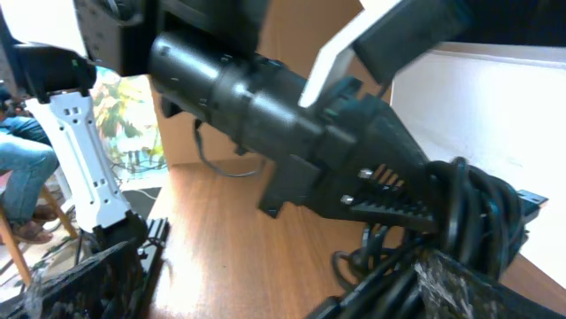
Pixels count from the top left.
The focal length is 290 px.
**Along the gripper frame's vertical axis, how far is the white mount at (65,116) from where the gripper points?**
Down by 3.3 centimeters

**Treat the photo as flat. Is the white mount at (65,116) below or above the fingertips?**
Above

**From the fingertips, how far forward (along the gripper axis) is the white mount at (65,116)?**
28.4 centimeters

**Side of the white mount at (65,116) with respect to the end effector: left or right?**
Left

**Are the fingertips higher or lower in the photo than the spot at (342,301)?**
Higher

